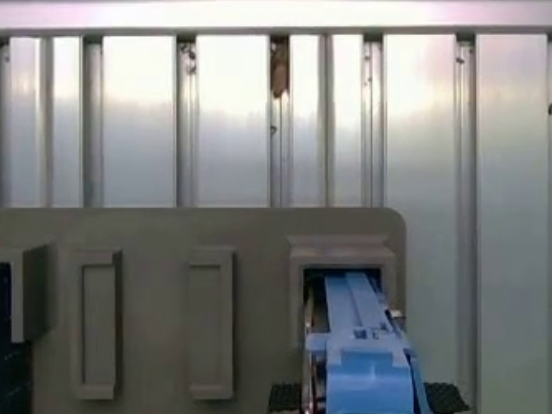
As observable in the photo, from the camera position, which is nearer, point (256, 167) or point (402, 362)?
point (402, 362)

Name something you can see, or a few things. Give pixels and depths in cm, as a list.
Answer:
- fixture plate [126,256]: 27.5 cm
- disk [363,386]: 12.6 cm

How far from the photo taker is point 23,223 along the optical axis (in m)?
0.28

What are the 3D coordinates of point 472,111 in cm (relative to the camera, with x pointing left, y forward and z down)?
(-8.5, 27.5, -4.1)

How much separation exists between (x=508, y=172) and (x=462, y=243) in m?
0.04

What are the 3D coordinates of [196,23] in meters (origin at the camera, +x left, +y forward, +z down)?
(0.034, 0.278, -0.078)

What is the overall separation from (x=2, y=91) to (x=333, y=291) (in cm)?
17.6

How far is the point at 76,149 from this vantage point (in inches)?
11.12

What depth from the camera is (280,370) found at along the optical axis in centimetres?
27.4

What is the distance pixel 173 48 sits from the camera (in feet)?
0.91

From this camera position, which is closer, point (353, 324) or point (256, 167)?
point (353, 324)

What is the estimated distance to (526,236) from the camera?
27.5cm

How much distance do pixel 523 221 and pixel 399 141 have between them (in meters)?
0.06

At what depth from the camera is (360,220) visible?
0.27m

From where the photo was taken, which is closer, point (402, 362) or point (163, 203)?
point (402, 362)

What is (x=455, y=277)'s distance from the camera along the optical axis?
0.28 m

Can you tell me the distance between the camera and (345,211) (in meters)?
0.27

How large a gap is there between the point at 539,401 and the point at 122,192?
0.20 metres
